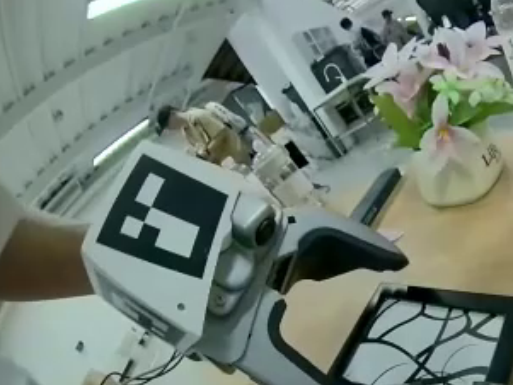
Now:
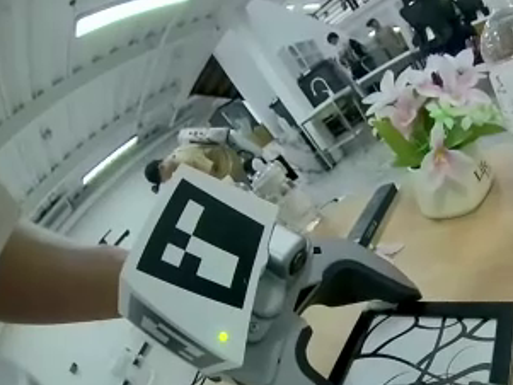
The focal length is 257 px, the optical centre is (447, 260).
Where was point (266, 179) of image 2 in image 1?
[267, 161]
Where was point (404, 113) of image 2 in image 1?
[407, 88]
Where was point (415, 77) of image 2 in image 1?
[419, 49]
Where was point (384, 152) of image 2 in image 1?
[390, 137]
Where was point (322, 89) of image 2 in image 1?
[335, 75]
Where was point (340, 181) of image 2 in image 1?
[351, 169]
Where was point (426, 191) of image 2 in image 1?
[428, 174]
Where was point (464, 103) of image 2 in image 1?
[472, 76]
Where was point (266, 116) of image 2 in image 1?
[279, 101]
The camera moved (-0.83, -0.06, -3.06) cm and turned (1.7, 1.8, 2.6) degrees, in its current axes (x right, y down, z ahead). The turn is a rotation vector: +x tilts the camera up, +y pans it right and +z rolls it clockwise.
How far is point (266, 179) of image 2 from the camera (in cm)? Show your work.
In image 1: (267, 161)
Lens distortion: too large to triangulate
Depth by eye ≈ 48.9 cm
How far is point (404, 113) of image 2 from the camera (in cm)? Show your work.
In image 1: (407, 88)
Lens distortion: too large to triangulate
Depth by eye ≈ 27.5 cm
